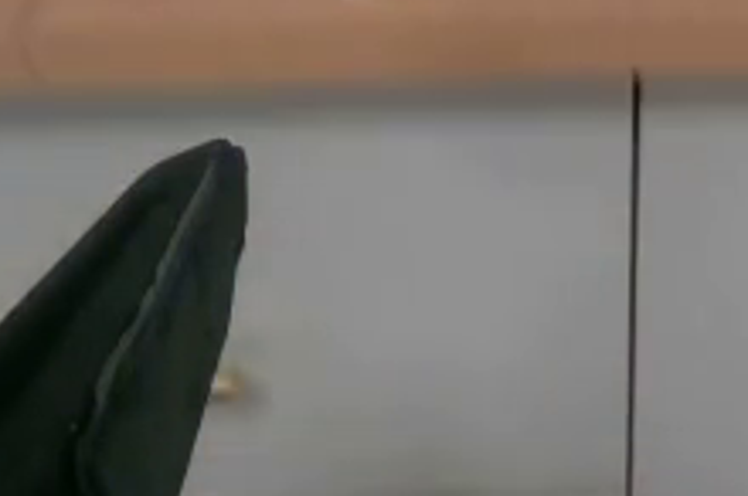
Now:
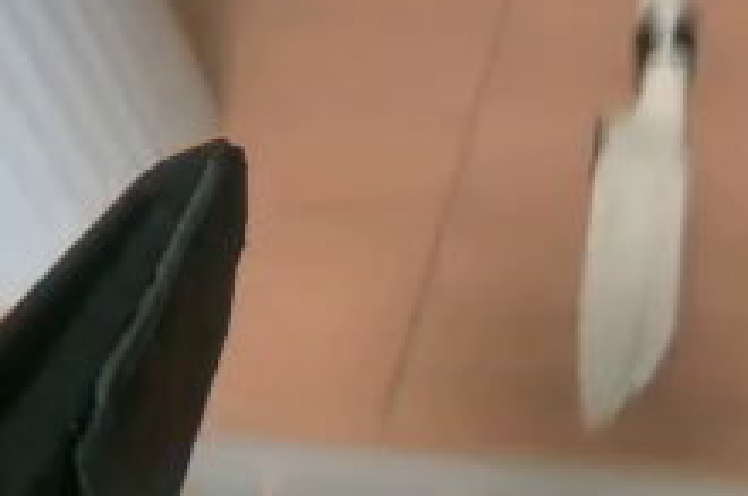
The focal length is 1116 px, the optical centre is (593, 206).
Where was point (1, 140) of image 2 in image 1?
out of view
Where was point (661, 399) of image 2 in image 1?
out of view
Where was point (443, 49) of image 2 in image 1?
out of view
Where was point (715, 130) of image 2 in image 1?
out of view
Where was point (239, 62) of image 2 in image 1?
out of view
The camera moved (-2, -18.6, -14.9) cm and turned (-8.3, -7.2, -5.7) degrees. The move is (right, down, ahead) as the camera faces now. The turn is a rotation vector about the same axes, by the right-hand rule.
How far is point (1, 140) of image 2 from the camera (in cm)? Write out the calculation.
Match in image 1: out of view, so can't triangulate
Depth ≈ 40.6 cm
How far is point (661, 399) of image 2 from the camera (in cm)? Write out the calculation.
Match in image 1: out of view, so can't triangulate
Depth ≈ 43.4 cm
